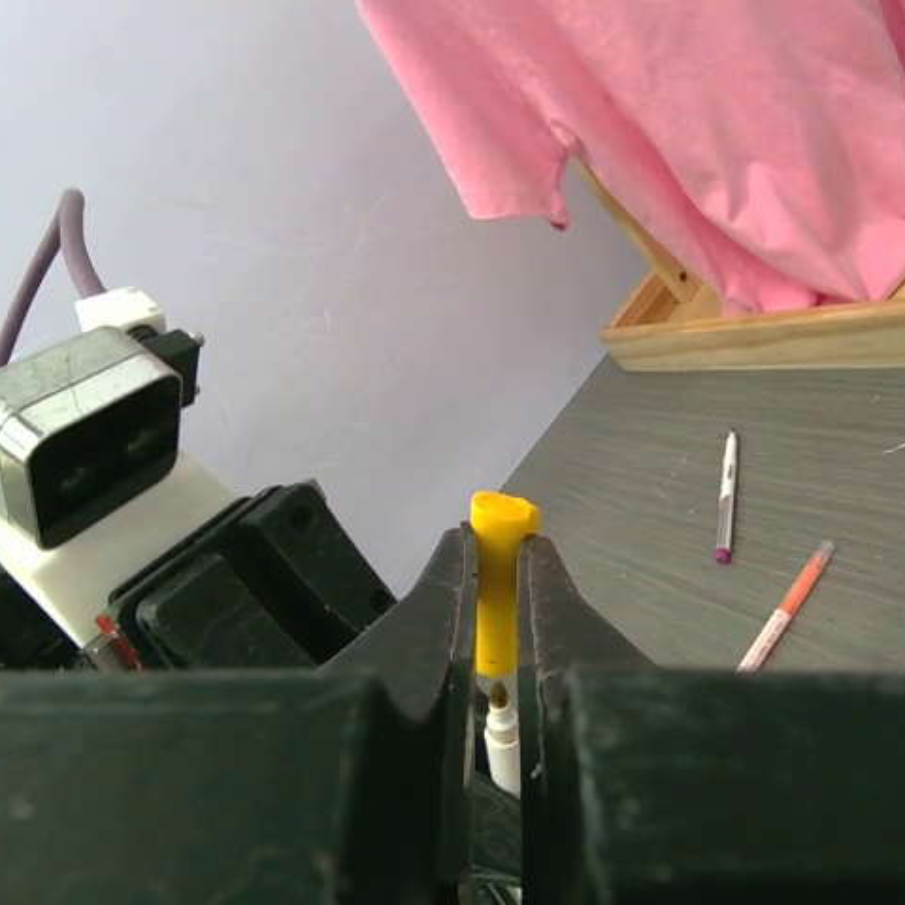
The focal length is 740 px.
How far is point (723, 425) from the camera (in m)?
0.621
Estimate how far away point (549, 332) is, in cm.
88.2
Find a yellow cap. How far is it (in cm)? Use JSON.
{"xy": [506, 519], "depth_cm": 13.8}
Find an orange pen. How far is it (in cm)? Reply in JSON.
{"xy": [811, 574], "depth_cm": 45.2}
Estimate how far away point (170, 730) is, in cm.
3.3
